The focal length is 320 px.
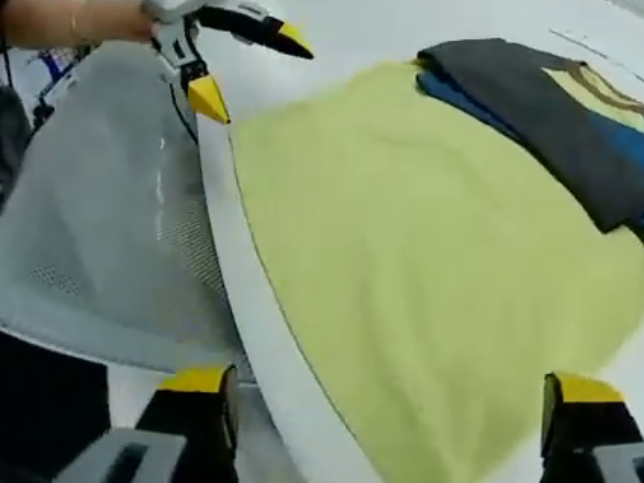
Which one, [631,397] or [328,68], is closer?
[631,397]

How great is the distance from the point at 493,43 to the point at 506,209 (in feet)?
1.00

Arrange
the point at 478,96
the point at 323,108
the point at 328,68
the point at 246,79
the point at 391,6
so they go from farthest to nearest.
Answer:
the point at 391,6
the point at 246,79
the point at 328,68
the point at 323,108
the point at 478,96

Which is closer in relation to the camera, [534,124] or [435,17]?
[534,124]

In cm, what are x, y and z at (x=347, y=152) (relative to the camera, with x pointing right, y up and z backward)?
(2.1, 7.6, -26.4)

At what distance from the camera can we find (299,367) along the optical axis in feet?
0.57

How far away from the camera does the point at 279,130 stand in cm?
31.1

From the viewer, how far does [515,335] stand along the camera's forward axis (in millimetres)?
145

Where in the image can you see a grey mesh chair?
(97,244)

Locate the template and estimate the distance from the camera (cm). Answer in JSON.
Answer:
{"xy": [431, 274], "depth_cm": 18.1}

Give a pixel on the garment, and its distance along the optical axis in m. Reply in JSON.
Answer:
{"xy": [567, 121], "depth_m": 0.216}

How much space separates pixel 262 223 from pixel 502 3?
673mm

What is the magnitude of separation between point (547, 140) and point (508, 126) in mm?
38

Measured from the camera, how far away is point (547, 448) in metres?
0.06

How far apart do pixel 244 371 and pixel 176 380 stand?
0.10 metres

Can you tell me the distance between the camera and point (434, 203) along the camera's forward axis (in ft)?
0.69

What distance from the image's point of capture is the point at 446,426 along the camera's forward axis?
0.13 m

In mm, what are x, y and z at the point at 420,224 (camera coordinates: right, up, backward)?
(64, 11, -203)

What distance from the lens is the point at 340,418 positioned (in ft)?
0.50

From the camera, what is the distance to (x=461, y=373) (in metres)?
0.14
